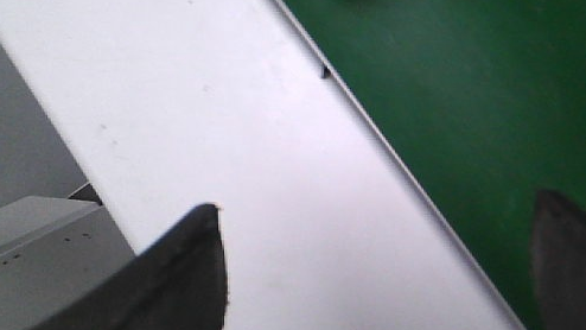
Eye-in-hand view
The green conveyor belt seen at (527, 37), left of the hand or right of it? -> right
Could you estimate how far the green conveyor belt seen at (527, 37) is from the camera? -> 24.2 centimeters
